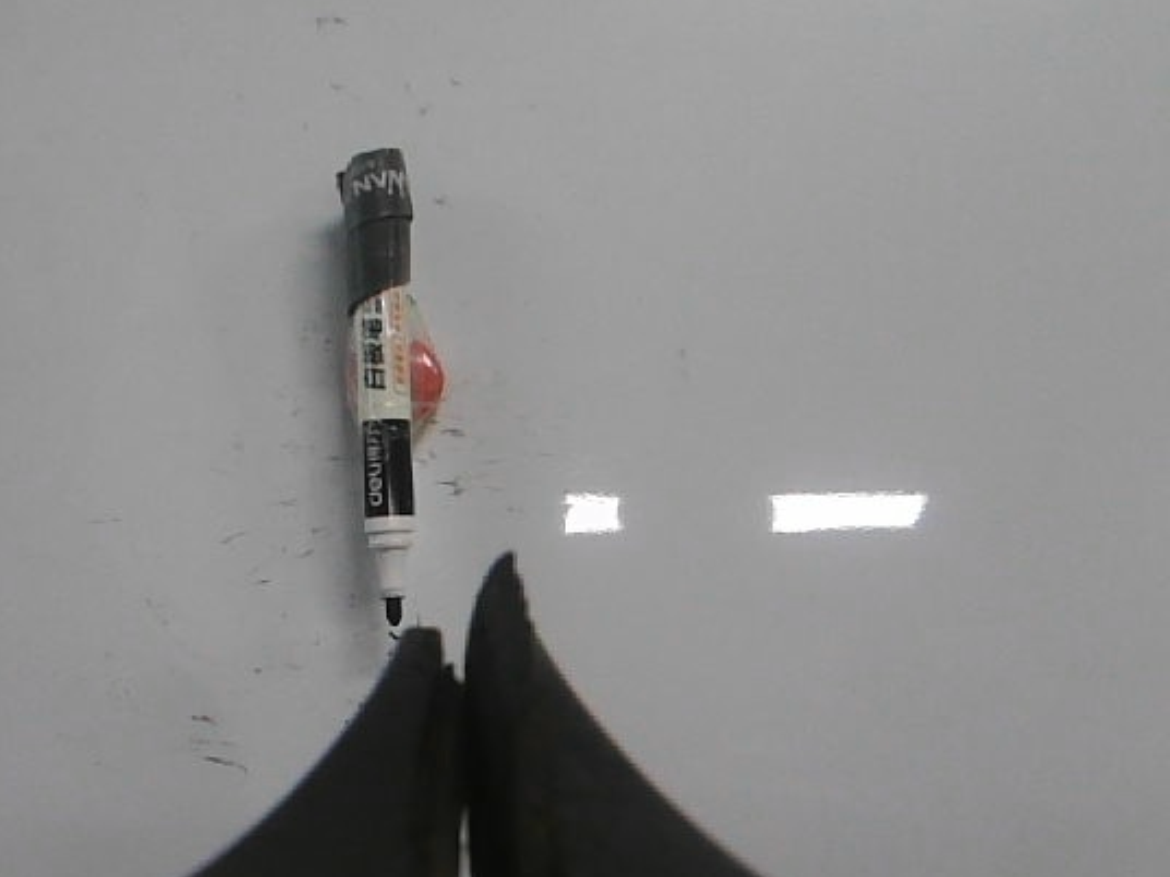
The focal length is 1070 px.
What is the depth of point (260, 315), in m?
0.34
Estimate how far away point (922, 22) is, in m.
0.35
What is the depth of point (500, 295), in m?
0.34
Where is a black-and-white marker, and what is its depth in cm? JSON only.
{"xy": [380, 400], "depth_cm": 30.7}
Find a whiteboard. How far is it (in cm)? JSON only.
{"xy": [865, 245], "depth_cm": 33.9}
